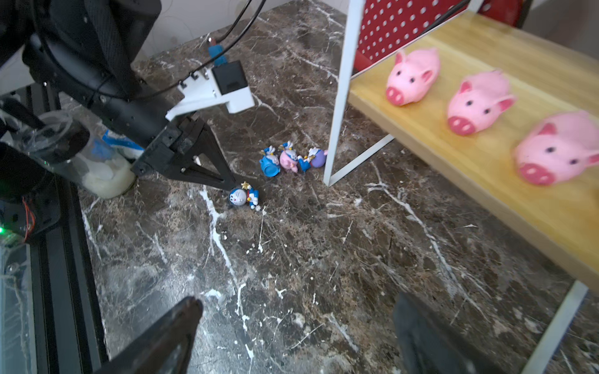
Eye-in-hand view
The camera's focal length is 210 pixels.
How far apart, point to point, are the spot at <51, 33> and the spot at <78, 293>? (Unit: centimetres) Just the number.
27.0

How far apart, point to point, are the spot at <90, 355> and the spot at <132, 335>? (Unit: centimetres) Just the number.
4.3

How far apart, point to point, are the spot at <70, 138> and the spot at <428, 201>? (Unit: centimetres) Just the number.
47.2

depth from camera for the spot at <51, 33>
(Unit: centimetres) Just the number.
16.7

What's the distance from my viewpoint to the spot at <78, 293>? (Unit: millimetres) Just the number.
262

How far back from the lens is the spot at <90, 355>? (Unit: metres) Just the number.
0.231

